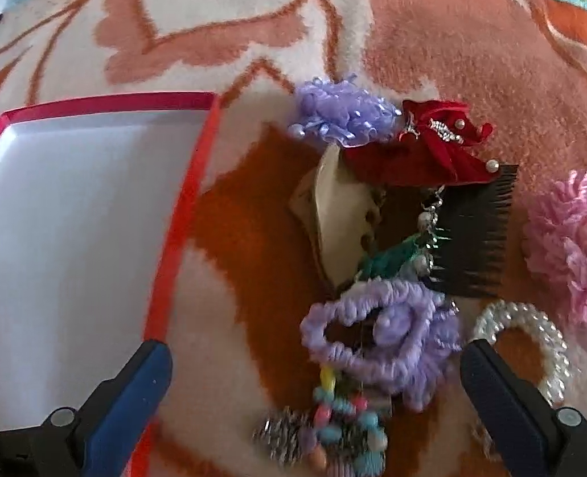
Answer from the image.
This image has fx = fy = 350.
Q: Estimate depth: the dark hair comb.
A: about 156 millimetres
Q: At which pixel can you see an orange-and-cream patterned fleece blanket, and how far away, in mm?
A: [275, 0], 307 millimetres
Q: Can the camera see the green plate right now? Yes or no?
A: no
